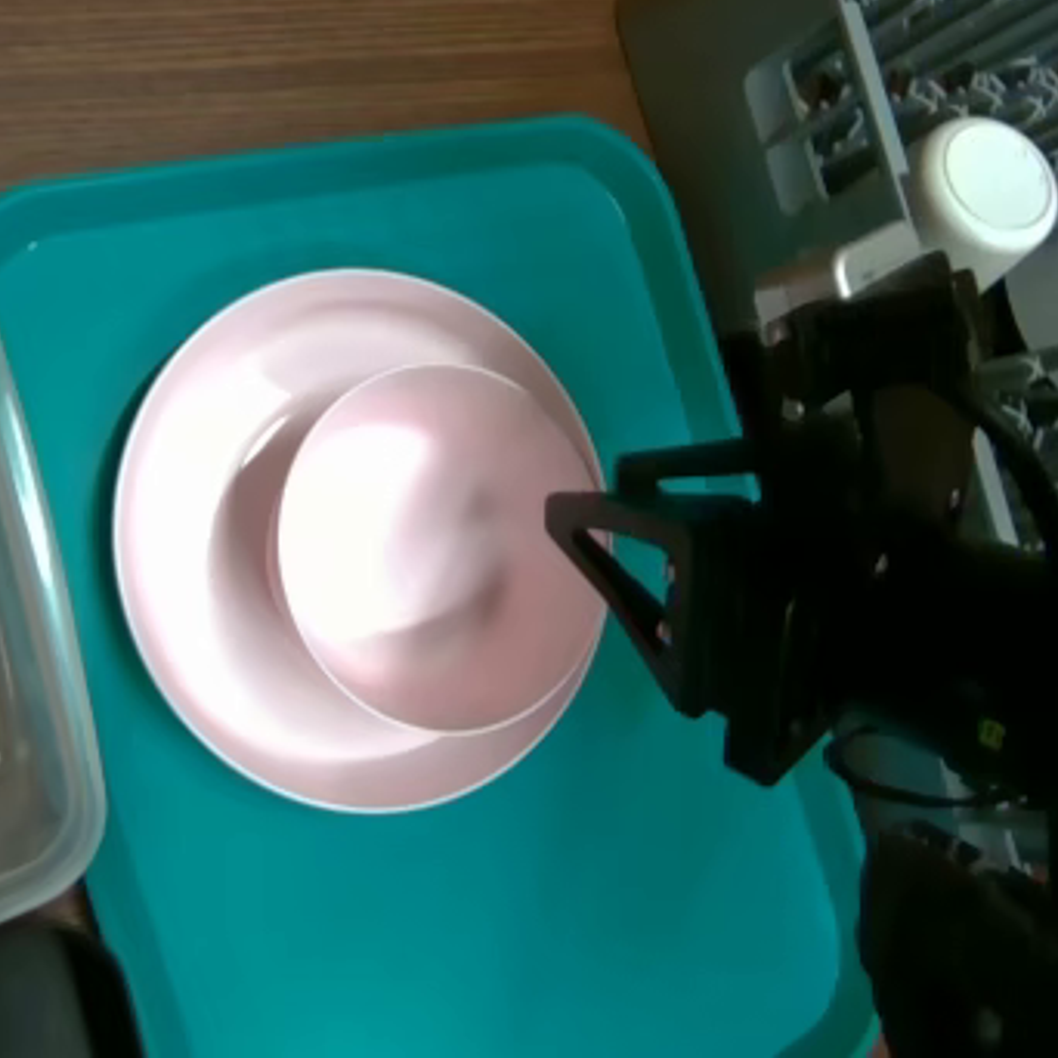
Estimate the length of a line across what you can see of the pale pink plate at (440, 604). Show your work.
Physical size ~ 12.7 cm
Edge pixels: (422, 366), (454, 732)
Size in pixels = sqrt((454 - 422)**2 + (732 - 366)**2) = 367 px
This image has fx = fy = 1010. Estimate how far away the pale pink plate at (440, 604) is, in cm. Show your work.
Depth = focal length * physical size / size in pixels = 1010 * 12.7 / 367 = 35.0 cm
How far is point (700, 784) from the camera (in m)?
0.41
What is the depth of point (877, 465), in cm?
23.8
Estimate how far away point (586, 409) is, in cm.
41.3
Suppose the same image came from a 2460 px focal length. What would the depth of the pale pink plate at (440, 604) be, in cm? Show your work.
Depth = focal length * physical size / size in pixels = 2460 * 12.7 / 367 = 85.1 cm
